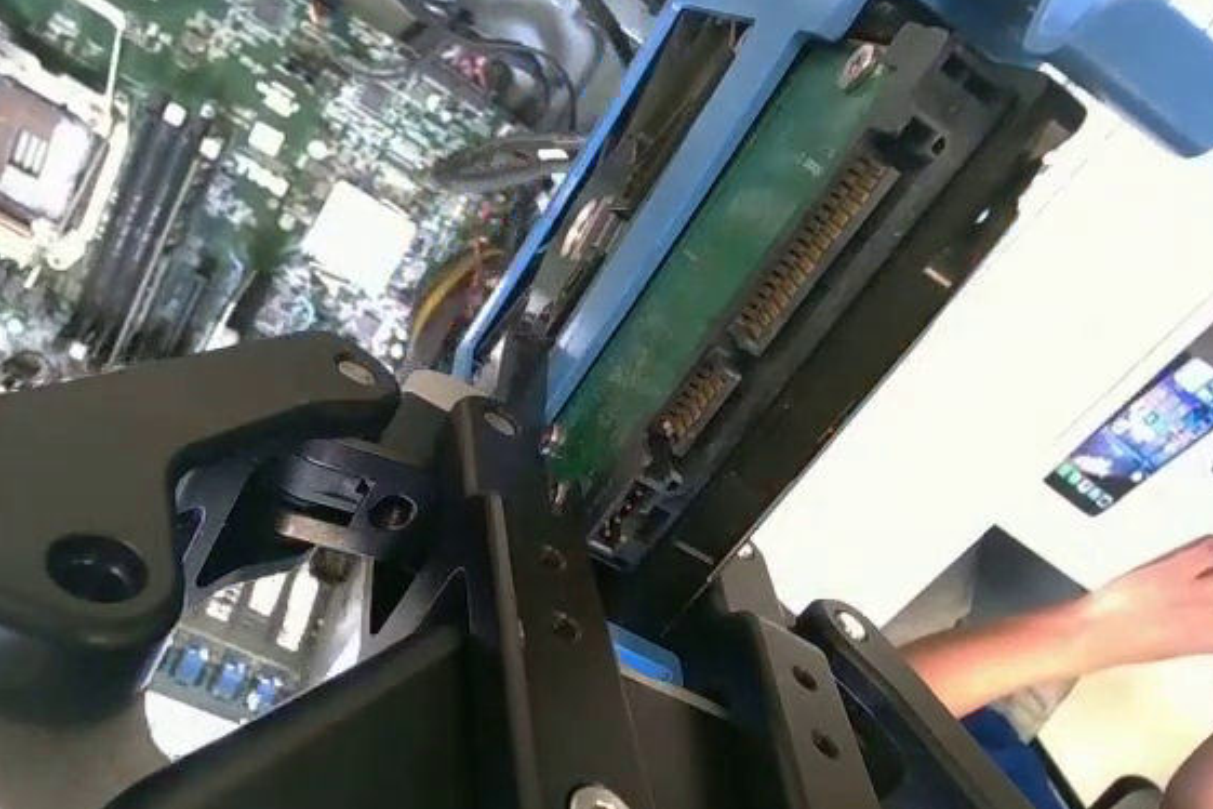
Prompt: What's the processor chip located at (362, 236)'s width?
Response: 4.8 centimetres

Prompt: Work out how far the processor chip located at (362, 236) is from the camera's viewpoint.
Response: 45.5 centimetres

